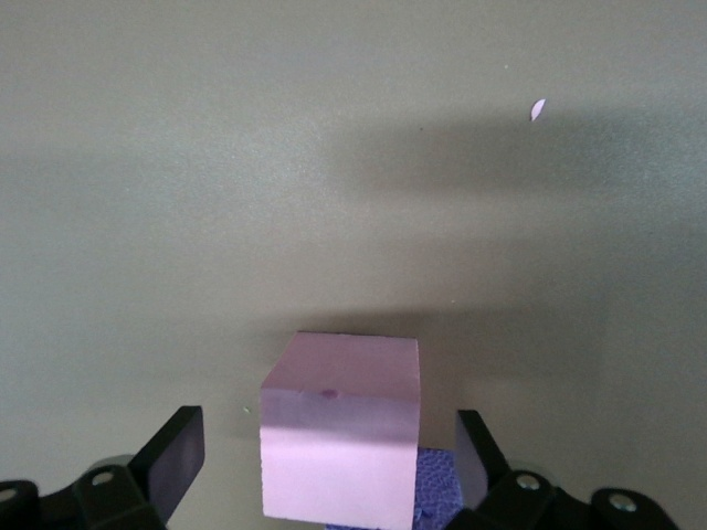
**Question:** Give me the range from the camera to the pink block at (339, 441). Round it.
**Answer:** 17 centimeters

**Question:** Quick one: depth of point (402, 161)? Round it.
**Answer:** 20 centimeters

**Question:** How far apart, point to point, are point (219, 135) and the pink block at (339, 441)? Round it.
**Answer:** 15 centimeters

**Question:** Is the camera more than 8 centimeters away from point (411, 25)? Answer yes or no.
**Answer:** yes

